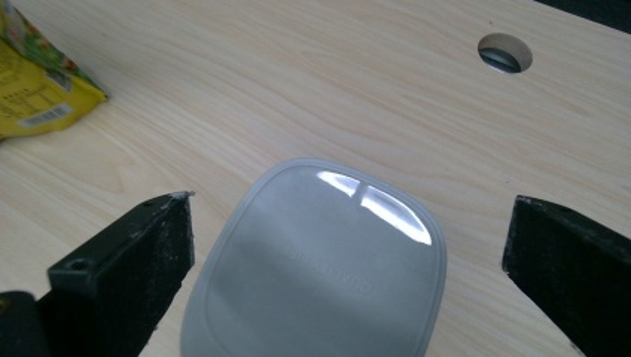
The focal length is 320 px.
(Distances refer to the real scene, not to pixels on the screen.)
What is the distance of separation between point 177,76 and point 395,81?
189mm

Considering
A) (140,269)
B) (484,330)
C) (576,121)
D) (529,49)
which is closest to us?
(140,269)

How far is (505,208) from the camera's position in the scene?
23.3 centimetres

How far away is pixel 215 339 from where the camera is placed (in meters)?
0.197

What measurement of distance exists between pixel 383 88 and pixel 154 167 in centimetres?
19.6

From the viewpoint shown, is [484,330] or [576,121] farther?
[576,121]

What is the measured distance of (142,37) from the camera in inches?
11.81

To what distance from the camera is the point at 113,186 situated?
23.8cm

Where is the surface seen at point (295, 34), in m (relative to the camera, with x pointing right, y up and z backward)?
(-0.018, 0.135, -0.303)

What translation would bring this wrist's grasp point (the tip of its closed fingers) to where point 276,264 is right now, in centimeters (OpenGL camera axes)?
(-3.4, -5.0, -10.0)

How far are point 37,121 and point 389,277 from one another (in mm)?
276

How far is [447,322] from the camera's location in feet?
0.663

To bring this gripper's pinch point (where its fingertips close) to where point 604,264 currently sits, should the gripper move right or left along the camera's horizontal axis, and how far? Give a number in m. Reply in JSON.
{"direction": "right", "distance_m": 0.048}

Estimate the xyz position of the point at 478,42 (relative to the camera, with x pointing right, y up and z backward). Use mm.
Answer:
(153, 127, -300)

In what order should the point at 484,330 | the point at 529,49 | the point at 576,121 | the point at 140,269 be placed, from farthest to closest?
the point at 529,49
the point at 576,121
the point at 484,330
the point at 140,269

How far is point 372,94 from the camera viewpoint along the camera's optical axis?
0.901 feet

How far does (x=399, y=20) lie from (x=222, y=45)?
6.70 inches

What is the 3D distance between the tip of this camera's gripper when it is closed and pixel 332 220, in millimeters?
111

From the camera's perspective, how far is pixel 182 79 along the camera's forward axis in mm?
280

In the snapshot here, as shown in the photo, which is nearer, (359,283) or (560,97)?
(359,283)

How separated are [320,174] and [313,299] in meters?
0.087

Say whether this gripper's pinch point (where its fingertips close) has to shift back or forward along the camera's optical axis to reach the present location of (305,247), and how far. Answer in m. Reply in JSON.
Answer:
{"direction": "forward", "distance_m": 0.103}

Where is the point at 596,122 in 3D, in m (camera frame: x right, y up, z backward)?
(0.231, 0.046, -0.264)

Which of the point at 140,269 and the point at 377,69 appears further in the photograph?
the point at 377,69

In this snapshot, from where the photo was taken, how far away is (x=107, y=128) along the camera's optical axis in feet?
0.849

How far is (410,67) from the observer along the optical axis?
0.942 feet

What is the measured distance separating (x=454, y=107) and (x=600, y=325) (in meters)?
0.231
